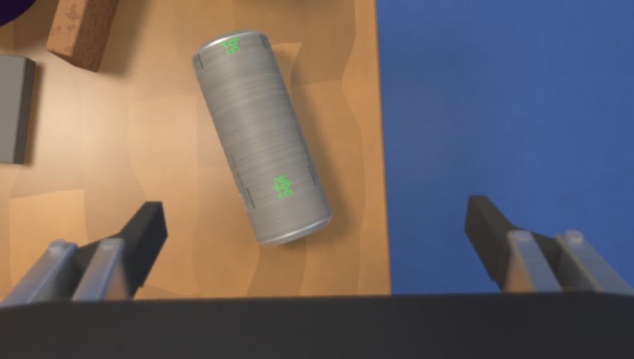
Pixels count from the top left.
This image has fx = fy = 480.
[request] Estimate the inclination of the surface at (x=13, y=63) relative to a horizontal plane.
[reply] approx. 0°
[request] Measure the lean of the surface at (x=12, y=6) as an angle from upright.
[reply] approx. 0°
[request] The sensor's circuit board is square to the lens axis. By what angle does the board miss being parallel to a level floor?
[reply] approx. 4°
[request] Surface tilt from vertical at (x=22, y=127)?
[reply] approx. 0°
